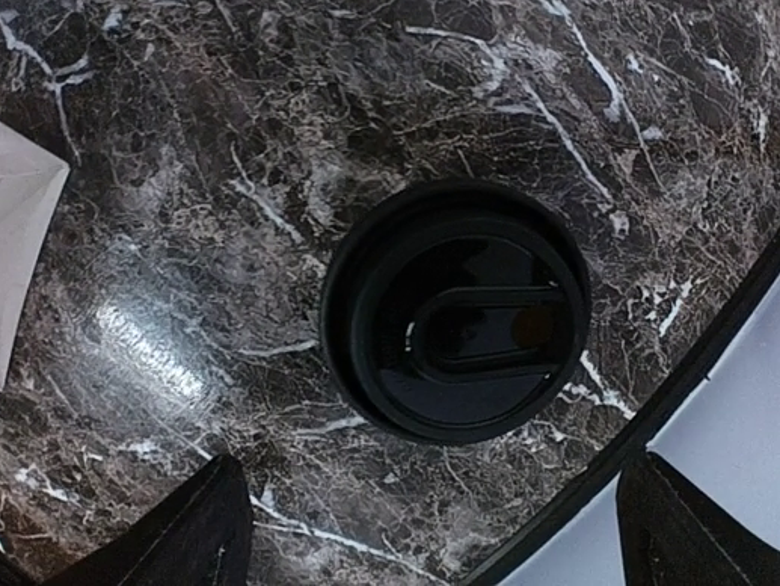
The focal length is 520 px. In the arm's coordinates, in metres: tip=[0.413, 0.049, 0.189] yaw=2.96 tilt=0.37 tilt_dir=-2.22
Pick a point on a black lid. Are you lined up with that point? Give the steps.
Black lid: pixel (456, 302)
Where the gripper would land: (404, 380)
Gap right in the picture ≈ 0.015 m
Gap up in the picture ≈ 0.024 m
Picture right, in the arm's axes = (cos(yaw), sin(yaw)) = (cos(2.96), sin(2.96)) = (-0.984, 0.181)
Picture up, in the arm's axes = (-sin(yaw), cos(yaw)) = (-0.181, -0.984)
Move = gap right × picture right + gap up × picture up = 0.015 × (-0.984, 0.181) + 0.024 × (-0.181, -0.984) = (-0.019, -0.021) m
Goal = tip + move = (0.413, 0.049) + (-0.019, -0.021) = (0.394, 0.028) m
Length of the move = √((-0.019)² + (-0.021)²) = 0.028 m
Lined up (within 0.02 m)? 0.028 ≥ 0.02, so no
